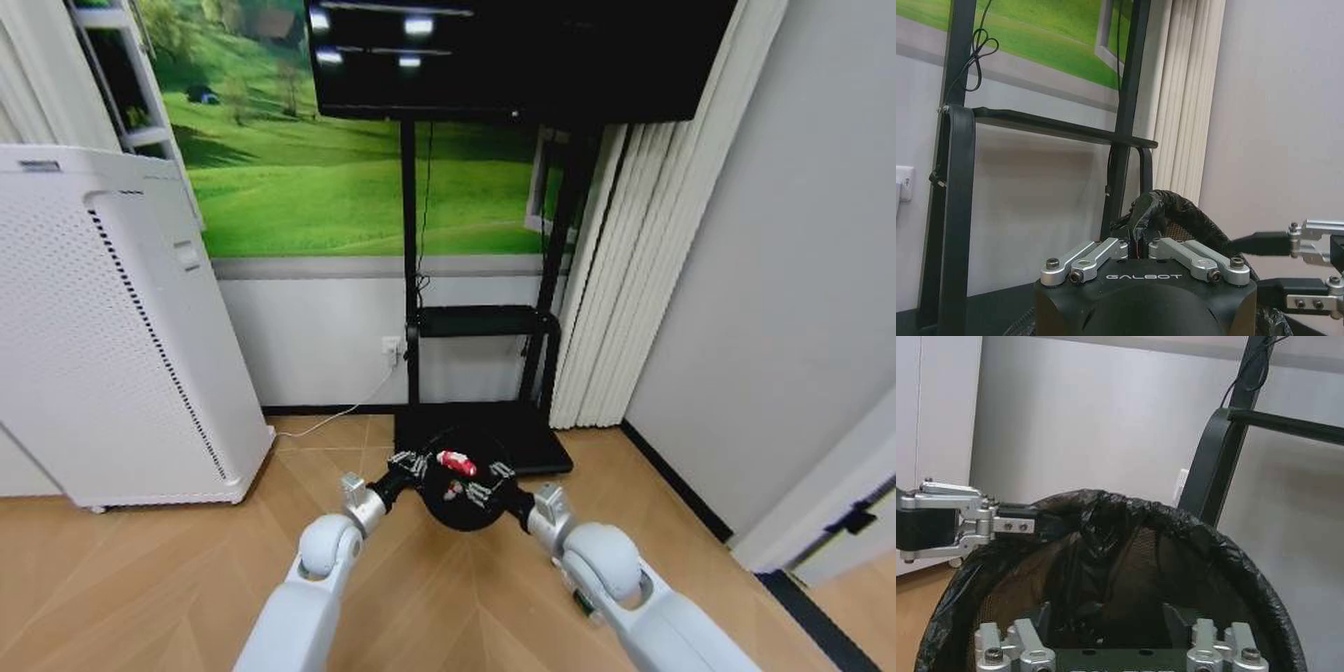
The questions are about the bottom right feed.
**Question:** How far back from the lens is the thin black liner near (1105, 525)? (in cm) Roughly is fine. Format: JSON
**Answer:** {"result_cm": 28}

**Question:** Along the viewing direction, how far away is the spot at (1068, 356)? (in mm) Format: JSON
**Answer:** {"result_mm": 1095}

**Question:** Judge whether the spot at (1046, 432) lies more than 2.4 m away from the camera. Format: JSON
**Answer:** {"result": false}

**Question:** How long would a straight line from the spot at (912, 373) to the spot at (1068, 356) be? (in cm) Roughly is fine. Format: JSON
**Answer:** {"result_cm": 44}

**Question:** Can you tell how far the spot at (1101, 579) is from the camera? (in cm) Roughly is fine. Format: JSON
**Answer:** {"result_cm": 29}

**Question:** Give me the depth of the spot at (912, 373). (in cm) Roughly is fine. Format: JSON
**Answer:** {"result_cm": 79}

